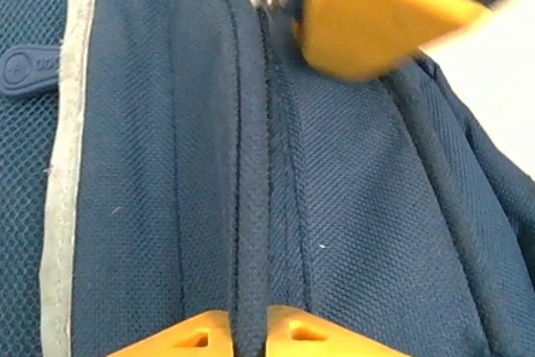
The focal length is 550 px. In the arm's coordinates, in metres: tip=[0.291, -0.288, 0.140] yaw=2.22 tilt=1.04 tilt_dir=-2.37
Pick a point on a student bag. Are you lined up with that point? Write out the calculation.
Student bag: pixel (163, 150)
Where the gripper would land if lowered straight down: (246, 333)
Offset right in the picture ≈ -0.023 m
Offset up in the picture ≈ 0.046 m
Picture right, in the arm's axes = (cos(yaw), sin(yaw)) = (cos(2.22), sin(2.22)) = (-0.605, 0.797)
Picture up, in the arm's axes = (-sin(yaw), cos(yaw)) = (-0.797, -0.605)
Move = offset right × picture right + offset up × picture up = -0.023 × (-0.605, 0.797) + 0.046 × (-0.797, -0.605) = (-0.023, -0.046) m
Target = tip + move = (0.291, -0.288) + (-0.023, -0.046) = (0.268, -0.334) m
Length of the move = √((-0.023)² + (-0.046)²) = 0.051 m
Lined up (within 0.02 m)? 0.051 ≥ 0.02, so no
